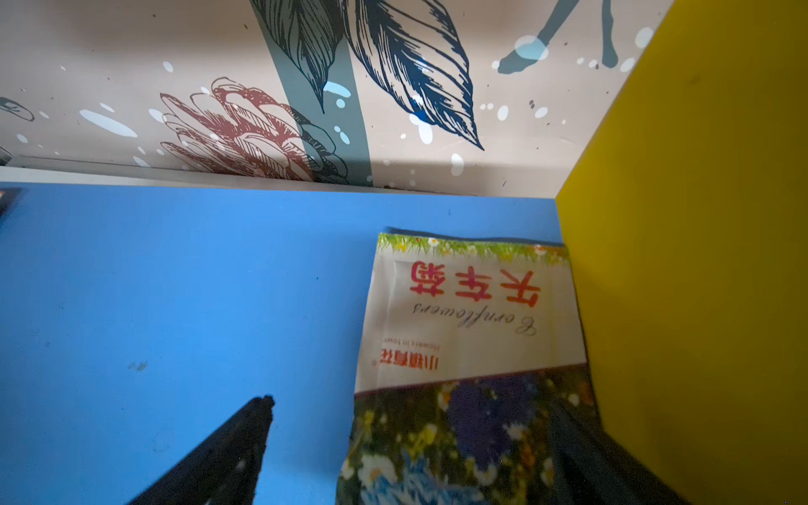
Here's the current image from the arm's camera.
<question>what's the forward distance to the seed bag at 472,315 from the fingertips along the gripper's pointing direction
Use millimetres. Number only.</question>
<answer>49</answer>
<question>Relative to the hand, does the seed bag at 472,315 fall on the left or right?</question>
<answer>right</answer>
